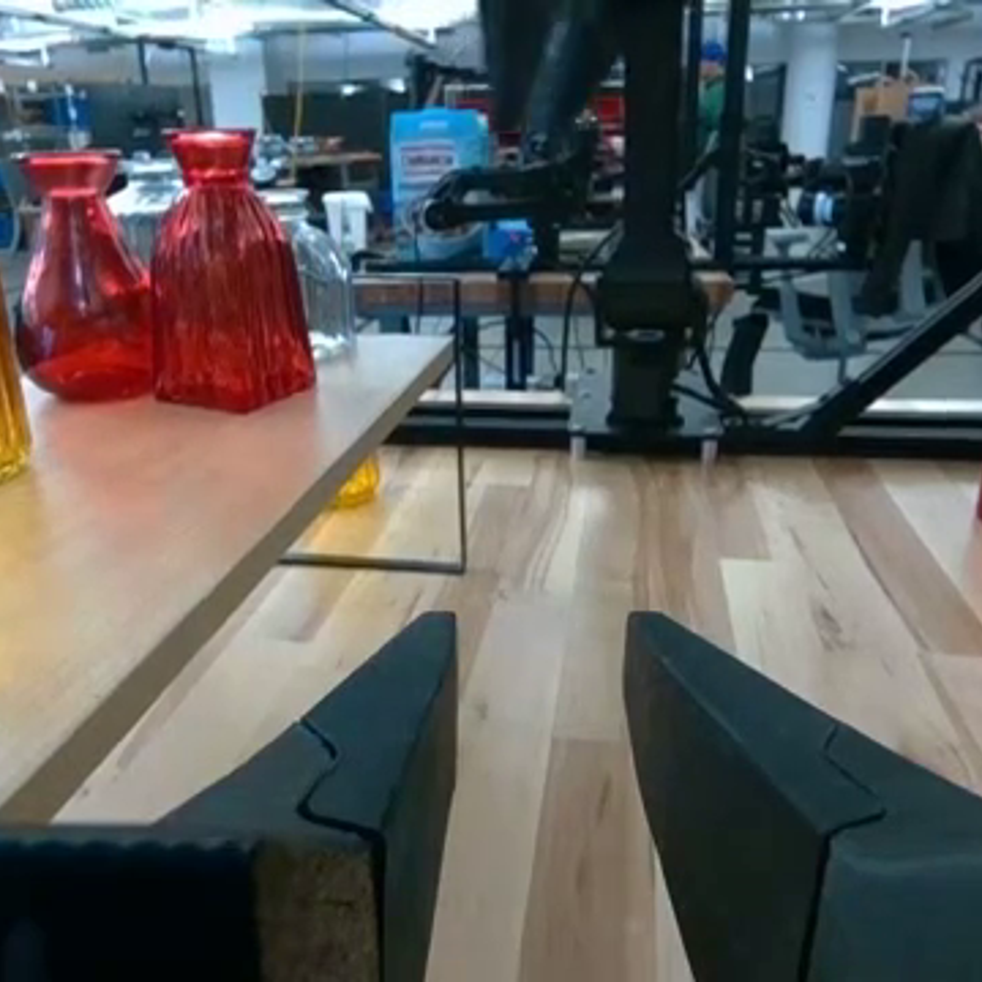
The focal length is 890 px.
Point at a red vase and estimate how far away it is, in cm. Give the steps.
Pixel: (233, 358)
Opposite edges: (234, 132), (234, 410)
Apparent span = 410 − 132 = 278 px
True span ≈ 11.1 cm
Depth = focal length × true span ÷ apparent span = 890 × 11.1 ÷ 278 = 35.5 cm
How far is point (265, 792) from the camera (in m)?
0.06
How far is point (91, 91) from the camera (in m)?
4.15
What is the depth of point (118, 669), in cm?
18.4
